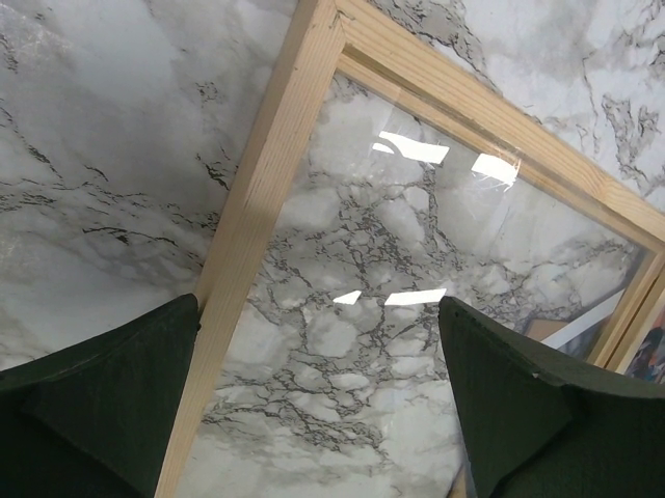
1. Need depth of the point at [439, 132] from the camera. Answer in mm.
192 mm
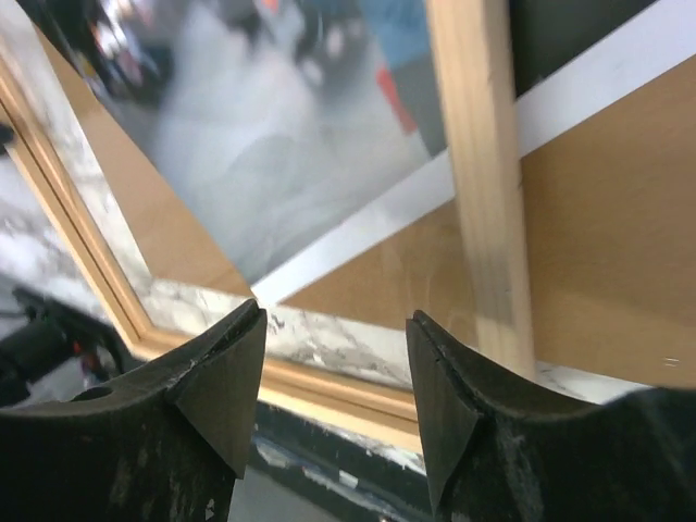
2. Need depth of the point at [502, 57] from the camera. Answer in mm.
121 mm
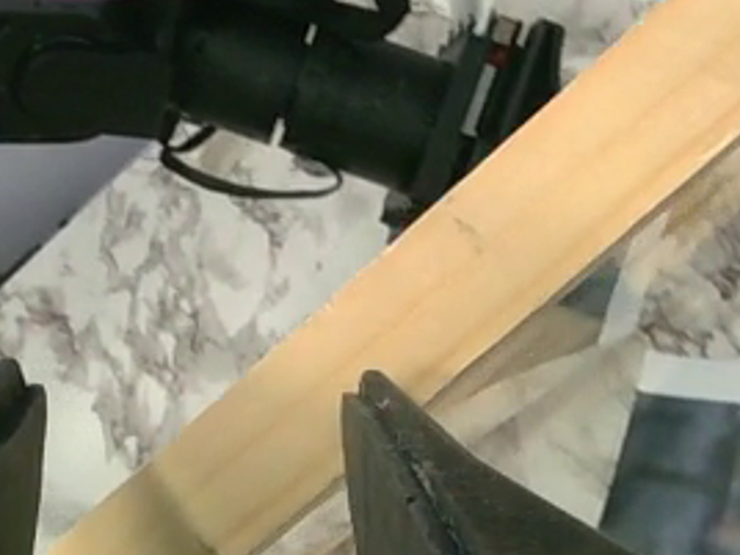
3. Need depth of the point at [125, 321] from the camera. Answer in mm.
678 mm
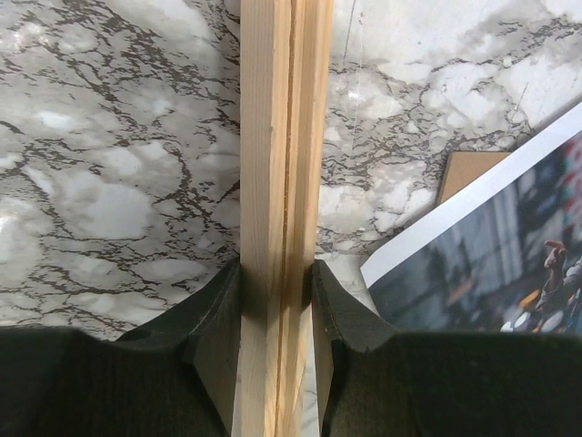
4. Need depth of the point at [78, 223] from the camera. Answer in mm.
121 mm
